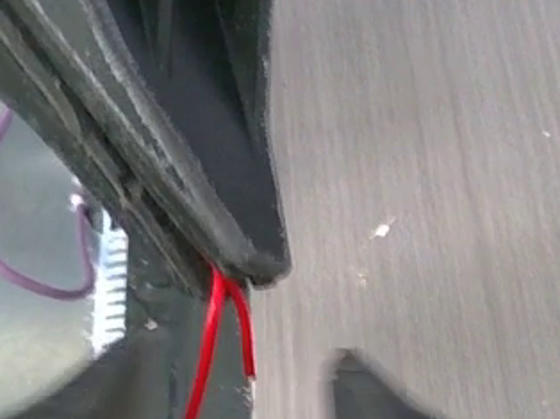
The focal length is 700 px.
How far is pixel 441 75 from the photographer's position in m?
0.532

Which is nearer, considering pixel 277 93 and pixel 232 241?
pixel 232 241

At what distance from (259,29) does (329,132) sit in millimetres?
411

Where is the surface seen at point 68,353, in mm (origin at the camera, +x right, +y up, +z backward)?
(-165, -113, -530)

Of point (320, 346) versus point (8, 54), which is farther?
point (320, 346)

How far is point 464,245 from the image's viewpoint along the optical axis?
468 millimetres

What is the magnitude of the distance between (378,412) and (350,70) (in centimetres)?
47.2

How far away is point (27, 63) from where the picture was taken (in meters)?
0.108

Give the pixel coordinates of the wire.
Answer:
[195,393]

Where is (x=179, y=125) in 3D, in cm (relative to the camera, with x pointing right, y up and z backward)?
(-1.6, 1.3, -10.8)

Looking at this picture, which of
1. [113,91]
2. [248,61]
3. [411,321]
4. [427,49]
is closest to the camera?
[113,91]

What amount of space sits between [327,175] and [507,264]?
0.146m

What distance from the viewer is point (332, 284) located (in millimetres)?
486

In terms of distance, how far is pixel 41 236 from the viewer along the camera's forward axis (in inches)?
23.25

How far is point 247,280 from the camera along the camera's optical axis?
11.6cm

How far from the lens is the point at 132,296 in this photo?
20.90 inches

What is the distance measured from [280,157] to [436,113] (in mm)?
119

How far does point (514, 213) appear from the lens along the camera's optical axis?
1.534 feet
